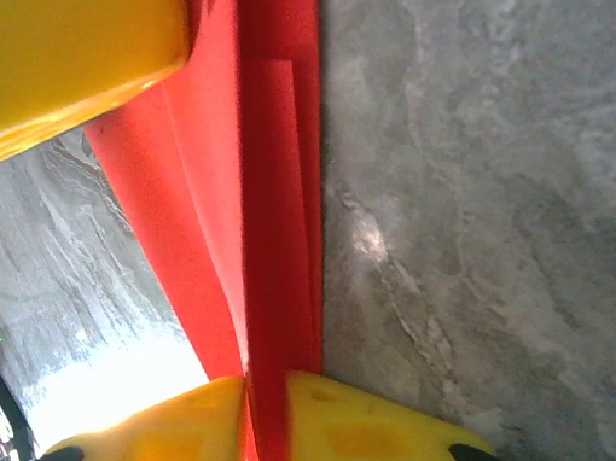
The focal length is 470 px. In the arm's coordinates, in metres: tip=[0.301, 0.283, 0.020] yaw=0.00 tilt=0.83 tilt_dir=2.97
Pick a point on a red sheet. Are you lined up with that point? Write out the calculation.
Red sheet: at (209, 157)
Where the gripper would land if lowered vertically: (266, 396)
Error right in the picture ~ -0.010 m
Error up in the picture ~ 0.048 m
Picture right, in the arm's axes = (cos(yaw), sin(yaw)) = (cos(0.00), sin(0.00)) = (1.000, 0.000)
Picture up, in the arm's axes = (-sin(yaw), cos(yaw)) = (0.000, 1.000)
Move = error right * picture right + error up * picture up = -0.010 * (1.000, 0.000) + 0.048 * (0.000, 1.000) = (-0.010, 0.048) m
New position = tip + move = (0.301, 0.283) + (-0.010, 0.048) = (0.291, 0.331) m
Length of the move = sqrt((-0.010)**2 + 0.048**2) = 0.049 m
Lined up (within 0.02 m)? 0.049 >= 0.02, so no
